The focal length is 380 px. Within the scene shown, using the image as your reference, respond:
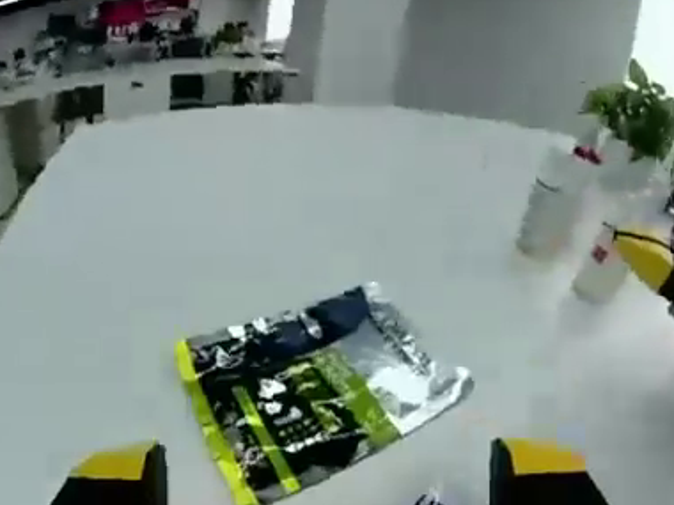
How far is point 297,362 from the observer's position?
21.3 cm

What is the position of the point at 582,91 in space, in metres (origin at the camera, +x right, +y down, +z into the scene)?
(1.672, -1.117, 1.983)

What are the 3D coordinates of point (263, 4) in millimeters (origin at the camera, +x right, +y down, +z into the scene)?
(-863, -3092, 3856)

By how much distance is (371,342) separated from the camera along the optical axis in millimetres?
234

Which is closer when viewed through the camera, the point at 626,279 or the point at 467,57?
the point at 626,279

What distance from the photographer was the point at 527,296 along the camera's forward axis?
292 millimetres

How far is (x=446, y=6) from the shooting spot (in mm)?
2869

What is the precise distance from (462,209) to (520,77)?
2.700m

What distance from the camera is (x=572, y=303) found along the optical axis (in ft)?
0.955

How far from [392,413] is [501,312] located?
134 millimetres

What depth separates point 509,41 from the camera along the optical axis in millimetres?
2407

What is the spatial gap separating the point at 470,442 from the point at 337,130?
580 millimetres

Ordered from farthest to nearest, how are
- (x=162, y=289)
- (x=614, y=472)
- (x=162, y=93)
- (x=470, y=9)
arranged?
(x=470, y=9)
(x=162, y=93)
(x=162, y=289)
(x=614, y=472)

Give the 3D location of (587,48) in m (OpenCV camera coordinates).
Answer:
(1.700, -1.399, 1.838)

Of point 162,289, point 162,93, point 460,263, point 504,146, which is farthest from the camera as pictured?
point 162,93

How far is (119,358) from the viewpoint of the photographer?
0.195 meters

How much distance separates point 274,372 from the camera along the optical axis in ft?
0.671

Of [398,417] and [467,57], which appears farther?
[467,57]

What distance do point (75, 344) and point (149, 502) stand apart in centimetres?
18.0

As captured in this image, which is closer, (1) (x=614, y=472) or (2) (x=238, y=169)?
(1) (x=614, y=472)

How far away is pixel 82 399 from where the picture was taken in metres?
0.165

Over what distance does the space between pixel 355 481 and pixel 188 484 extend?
80 mm

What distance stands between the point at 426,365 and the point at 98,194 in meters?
0.393
